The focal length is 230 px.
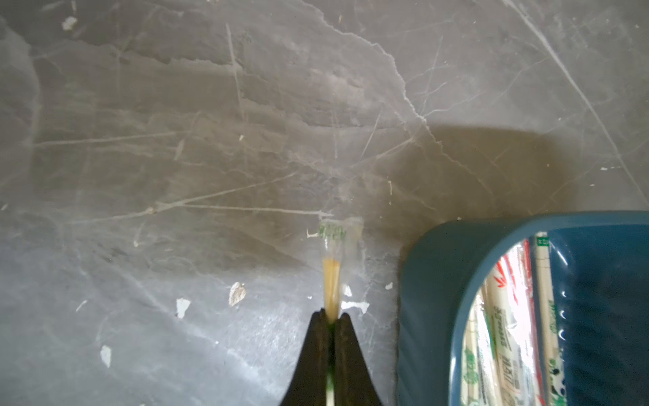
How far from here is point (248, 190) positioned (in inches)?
5.18

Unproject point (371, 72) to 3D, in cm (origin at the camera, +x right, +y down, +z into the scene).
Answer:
(2.9, -7.4, 14.3)

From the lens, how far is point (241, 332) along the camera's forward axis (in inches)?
5.23

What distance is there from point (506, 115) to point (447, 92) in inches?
1.97

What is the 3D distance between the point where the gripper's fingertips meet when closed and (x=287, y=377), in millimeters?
73

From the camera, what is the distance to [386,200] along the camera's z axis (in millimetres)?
148

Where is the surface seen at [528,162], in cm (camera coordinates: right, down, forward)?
(15.1, -2.5, 16.8)

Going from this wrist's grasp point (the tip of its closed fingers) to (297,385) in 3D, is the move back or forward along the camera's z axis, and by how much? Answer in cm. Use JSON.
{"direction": "back", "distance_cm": 3.5}

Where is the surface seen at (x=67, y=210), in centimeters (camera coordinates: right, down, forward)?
(-13.2, 0.6, 11.5)

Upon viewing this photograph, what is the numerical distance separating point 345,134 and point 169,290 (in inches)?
5.18

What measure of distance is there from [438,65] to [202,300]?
0.663ft

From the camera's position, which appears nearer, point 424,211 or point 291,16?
point 291,16

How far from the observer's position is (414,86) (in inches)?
5.87

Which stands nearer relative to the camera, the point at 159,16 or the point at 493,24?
the point at 159,16

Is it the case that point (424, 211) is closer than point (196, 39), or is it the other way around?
point (196, 39)

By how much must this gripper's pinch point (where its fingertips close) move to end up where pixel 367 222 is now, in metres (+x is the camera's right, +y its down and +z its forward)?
(0.027, -0.035, 0.051)

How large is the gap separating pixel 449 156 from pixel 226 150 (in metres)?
0.144

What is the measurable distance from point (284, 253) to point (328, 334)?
0.064m

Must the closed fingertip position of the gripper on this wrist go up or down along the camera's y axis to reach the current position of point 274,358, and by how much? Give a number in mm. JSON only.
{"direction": "down", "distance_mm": 41}

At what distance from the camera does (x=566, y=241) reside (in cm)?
16.8

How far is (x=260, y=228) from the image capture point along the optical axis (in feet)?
0.438

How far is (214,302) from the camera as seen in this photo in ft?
0.425

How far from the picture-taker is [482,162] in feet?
0.527

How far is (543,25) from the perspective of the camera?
0.167m

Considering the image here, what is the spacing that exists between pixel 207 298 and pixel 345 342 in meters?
0.092
